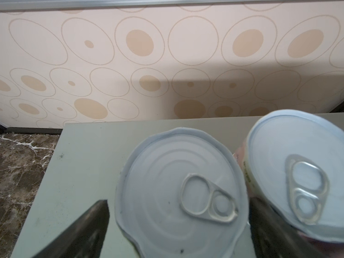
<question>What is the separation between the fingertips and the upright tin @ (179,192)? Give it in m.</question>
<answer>Close to 0.012 metres.</answer>
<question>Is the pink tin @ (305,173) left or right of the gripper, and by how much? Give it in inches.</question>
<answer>3.0 inches right to line up with the pink tin @ (305,173).</answer>
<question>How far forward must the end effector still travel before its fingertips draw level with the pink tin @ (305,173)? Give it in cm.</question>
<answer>Around 0.6 centimetres to go.</answer>
